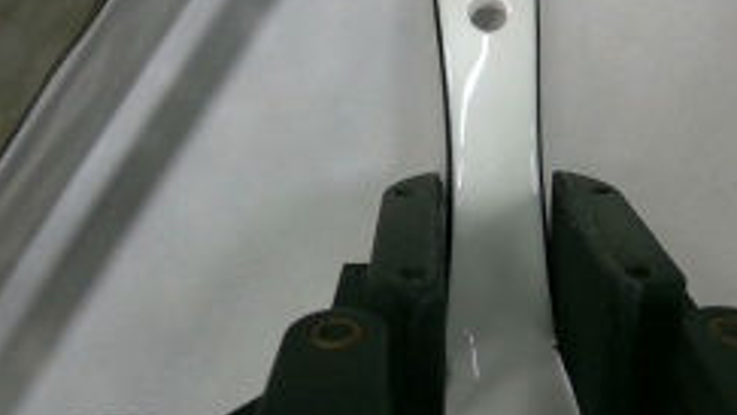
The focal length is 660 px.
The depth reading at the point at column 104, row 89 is 0.117 meters.
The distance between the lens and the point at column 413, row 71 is 0.114 meters.
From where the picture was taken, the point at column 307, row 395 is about 0.060 meters away.
